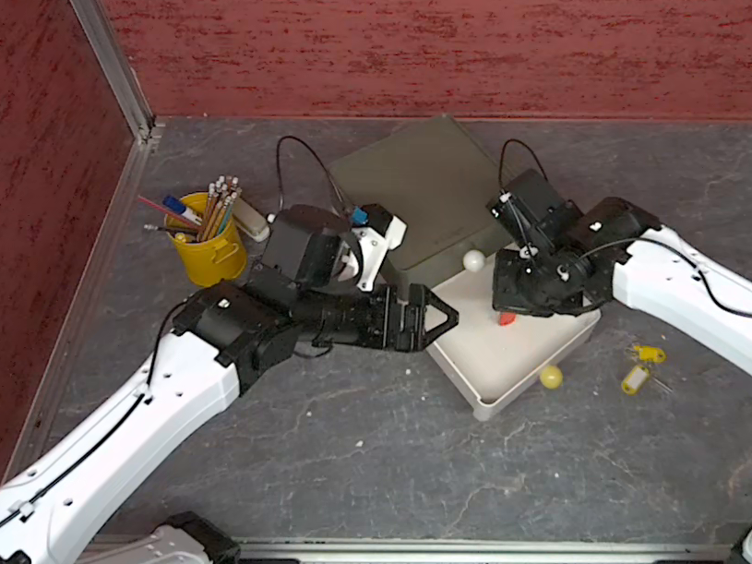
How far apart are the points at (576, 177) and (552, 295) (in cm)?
50.4
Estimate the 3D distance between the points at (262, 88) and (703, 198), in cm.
80.2
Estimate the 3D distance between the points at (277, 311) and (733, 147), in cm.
93.9
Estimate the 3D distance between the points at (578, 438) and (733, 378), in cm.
23.8
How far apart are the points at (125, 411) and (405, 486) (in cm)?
46.1
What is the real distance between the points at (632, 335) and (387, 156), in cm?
44.0
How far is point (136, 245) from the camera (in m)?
1.062
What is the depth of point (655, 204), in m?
1.127
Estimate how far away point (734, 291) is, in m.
0.516
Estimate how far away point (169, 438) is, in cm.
48.5
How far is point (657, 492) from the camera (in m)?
0.835
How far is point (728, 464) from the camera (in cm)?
85.7
